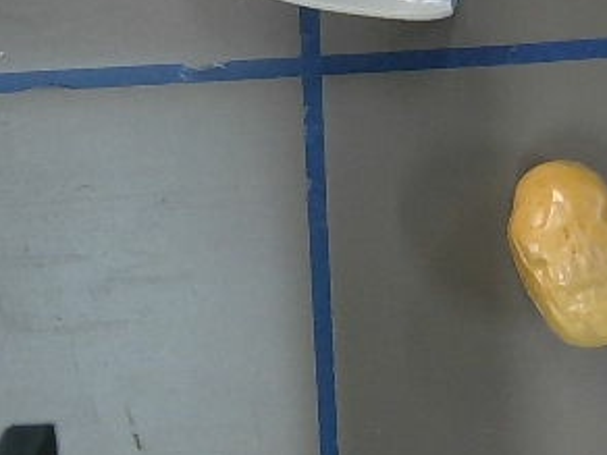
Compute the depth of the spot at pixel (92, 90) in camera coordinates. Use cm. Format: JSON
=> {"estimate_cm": 47.7}
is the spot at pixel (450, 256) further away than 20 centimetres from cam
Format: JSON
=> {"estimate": true}
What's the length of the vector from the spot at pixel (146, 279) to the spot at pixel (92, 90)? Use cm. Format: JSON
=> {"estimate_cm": 9.9}
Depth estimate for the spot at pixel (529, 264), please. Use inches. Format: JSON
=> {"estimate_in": 18.2}
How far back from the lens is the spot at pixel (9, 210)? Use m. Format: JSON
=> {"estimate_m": 0.487}
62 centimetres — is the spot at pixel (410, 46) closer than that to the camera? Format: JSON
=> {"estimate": true}
